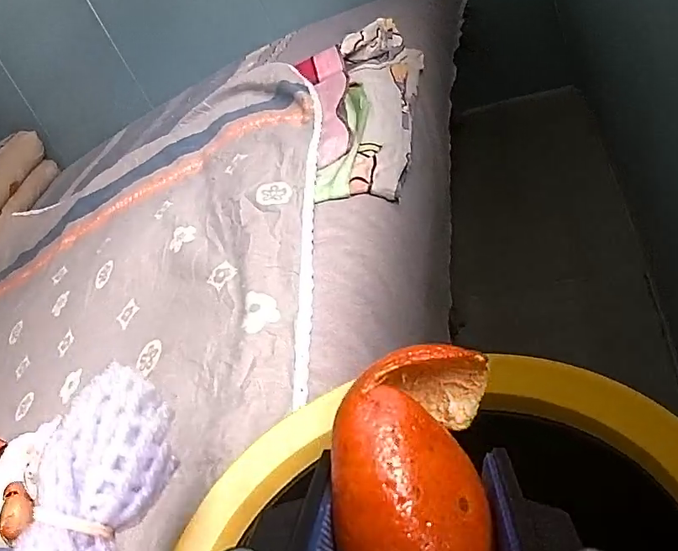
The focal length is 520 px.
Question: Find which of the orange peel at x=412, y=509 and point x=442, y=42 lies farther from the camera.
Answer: point x=442, y=42

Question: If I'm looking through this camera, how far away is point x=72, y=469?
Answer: 147 millimetres

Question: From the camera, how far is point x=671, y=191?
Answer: 575 millimetres

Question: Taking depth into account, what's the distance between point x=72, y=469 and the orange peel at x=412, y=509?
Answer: 122 millimetres

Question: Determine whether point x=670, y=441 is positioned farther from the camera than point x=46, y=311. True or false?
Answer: false

